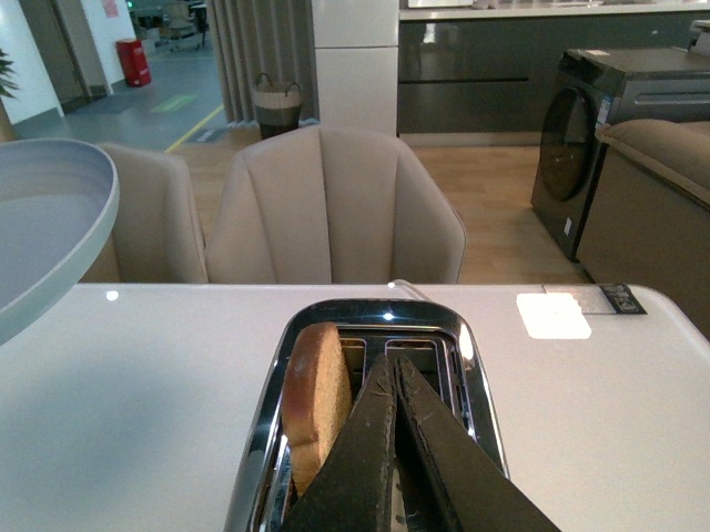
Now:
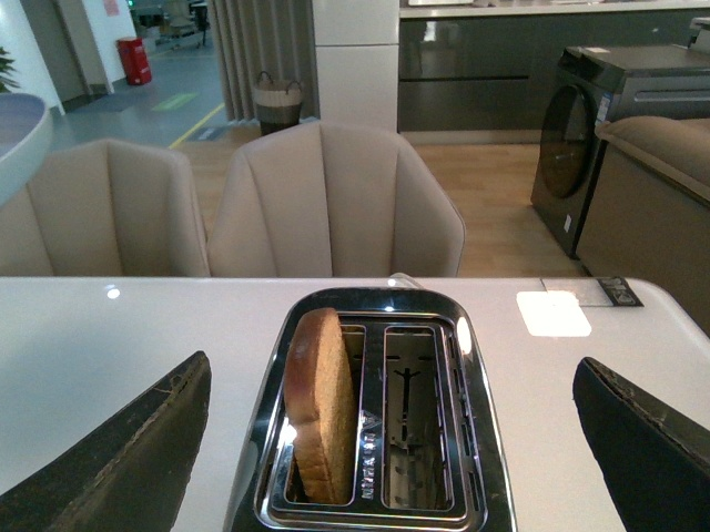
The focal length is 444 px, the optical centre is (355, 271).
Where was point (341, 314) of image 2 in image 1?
[340, 327]
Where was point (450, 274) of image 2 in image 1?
[451, 279]
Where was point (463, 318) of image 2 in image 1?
[464, 329]
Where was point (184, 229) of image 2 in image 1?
[182, 235]
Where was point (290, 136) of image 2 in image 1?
[289, 140]
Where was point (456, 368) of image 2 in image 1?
[459, 384]
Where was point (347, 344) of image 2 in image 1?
[347, 358]
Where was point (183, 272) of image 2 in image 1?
[181, 278]
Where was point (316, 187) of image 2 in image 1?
[316, 192]
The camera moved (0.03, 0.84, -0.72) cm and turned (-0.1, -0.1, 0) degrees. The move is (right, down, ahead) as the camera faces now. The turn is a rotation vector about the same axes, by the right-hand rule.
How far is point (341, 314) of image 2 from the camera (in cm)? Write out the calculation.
Match in image 1: (340, 327)
Lens distortion: small
Without the rotation = (340, 327) rotated by (0.1, 0.1, 0) degrees = (341, 326)
Parallax in y = 326 - 314 = 12 px
Pixels from centre = 326 - 271 = 55 px
Depth = (focal length * move down - pixels from centre * move ahead) / parallax = (444 * 0.84 - 55 * (-0.72)) / 12 = (372.96 - (-39.6)) / 12 = 412.56 / 12 = 34.4 cm
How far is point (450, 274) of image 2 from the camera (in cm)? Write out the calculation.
Match in image 1: (451, 279)
Lens distortion: small
Without the rotation = (451, 279) rotated by (0.1, 0.1, 0) degrees = (452, 278)
Parallax in y = 278 - 274 = 4 px, too small to triangulate
Depth by eye: about 88.0 cm
